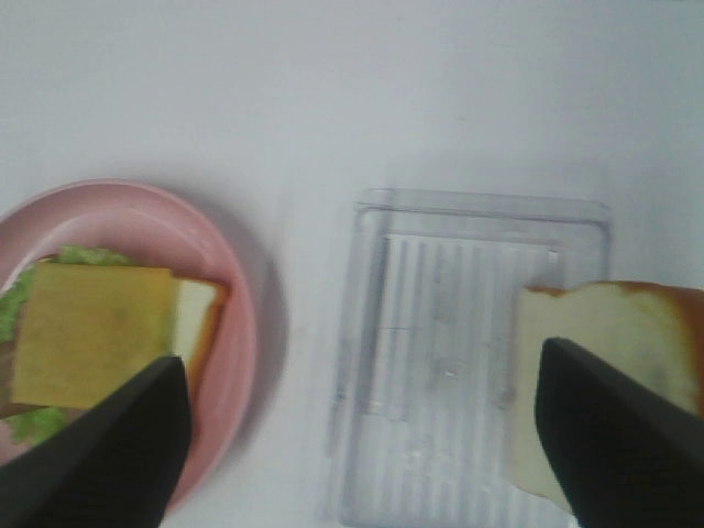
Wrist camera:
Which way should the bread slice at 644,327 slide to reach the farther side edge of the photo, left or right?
Left.

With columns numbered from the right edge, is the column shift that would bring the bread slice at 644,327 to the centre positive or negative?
Positive.

